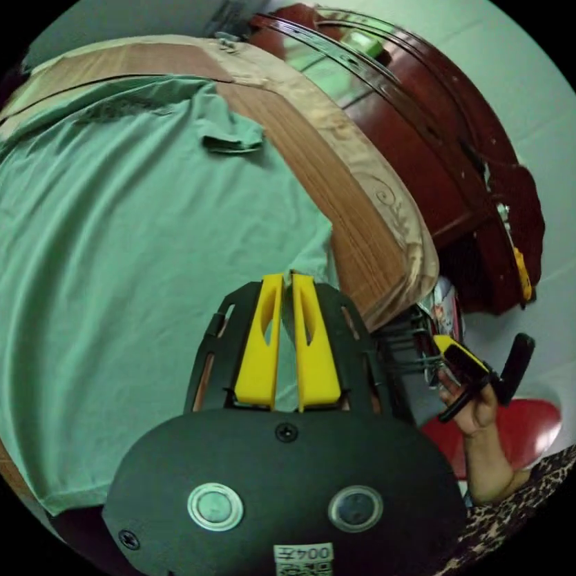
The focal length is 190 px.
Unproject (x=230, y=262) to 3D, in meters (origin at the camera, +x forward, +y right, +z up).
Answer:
(0.232, -0.071, 0.031)

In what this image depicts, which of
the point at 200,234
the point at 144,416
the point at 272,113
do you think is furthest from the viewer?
the point at 272,113

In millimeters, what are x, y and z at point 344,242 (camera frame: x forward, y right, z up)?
(365, 110, 88)

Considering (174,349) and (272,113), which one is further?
(272,113)

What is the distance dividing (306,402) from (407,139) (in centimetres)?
88.1

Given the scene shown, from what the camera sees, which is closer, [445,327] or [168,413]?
[168,413]

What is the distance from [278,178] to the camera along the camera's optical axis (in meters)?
0.34

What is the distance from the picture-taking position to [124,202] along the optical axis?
0.18 meters

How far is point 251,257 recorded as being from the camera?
0.25m

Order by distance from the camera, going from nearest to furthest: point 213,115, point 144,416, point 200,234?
point 144,416, point 200,234, point 213,115

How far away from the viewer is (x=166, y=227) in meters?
0.20

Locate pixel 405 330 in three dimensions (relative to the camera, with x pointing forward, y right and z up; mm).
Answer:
(617, 419, -155)

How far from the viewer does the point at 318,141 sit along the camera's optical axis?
50.0cm

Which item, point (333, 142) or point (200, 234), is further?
point (333, 142)

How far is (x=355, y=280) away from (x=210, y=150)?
35.2 cm

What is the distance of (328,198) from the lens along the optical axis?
1.298ft

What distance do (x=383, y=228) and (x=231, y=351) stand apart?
0.53 meters

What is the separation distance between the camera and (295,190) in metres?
0.35

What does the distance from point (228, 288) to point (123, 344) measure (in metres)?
0.13

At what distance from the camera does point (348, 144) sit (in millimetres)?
548

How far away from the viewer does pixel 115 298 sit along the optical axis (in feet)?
0.50

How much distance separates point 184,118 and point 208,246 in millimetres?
304

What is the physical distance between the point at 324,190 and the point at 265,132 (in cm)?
20.8
